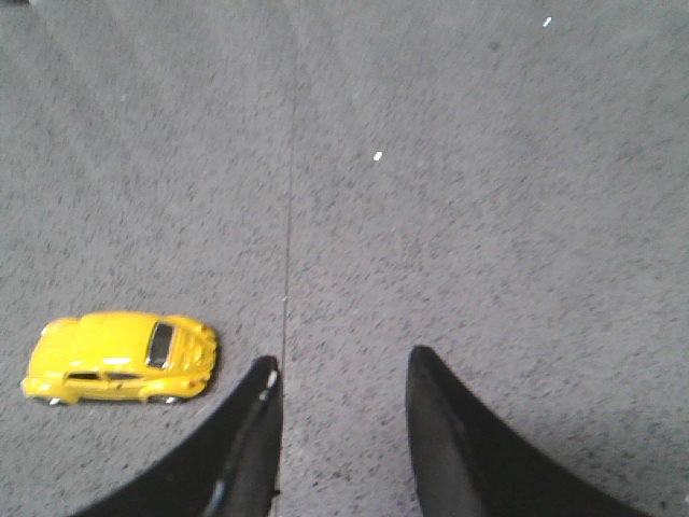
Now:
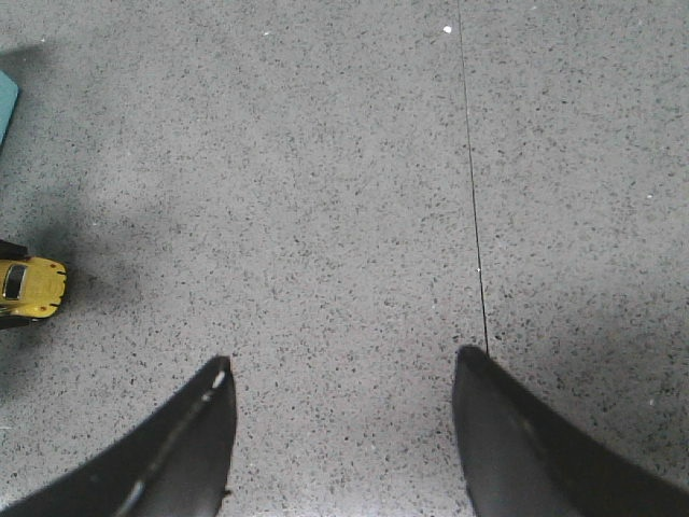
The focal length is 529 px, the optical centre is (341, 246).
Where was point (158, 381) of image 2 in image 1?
out of view
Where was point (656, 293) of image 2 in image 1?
[434, 317]
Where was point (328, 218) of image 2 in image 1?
[149, 250]
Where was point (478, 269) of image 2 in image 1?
[284, 297]
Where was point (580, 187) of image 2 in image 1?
[380, 229]
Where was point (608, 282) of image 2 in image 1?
[395, 308]
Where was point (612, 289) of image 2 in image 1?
[397, 314]
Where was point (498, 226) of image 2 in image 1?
[307, 260]
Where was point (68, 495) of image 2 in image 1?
on the gripper
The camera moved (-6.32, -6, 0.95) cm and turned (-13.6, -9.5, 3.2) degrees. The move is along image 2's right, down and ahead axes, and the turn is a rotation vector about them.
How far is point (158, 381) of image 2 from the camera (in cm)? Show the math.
Match in image 1: out of view, so can't triangulate
Depth ≈ 35.6 cm
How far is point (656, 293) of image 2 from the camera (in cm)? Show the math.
Match in image 1: (434, 317)
Lens distortion: small
Corrected for the turn = (434, 317) rotated by (13.6, 9.5, -3.2) degrees = (528, 183)
Shift in x = 528 - 656 = -128 px
Pixels from centre = 528 - 341 = 187 px
Depth = (focal length × move right - pixels from centre × move ahead) / shift = (529 × (-6.32) - 187 × 0.95) / (-128) = (-3343.28 - 177.65) / (-128) = -3520.93 / (-128) = 27.5 cm
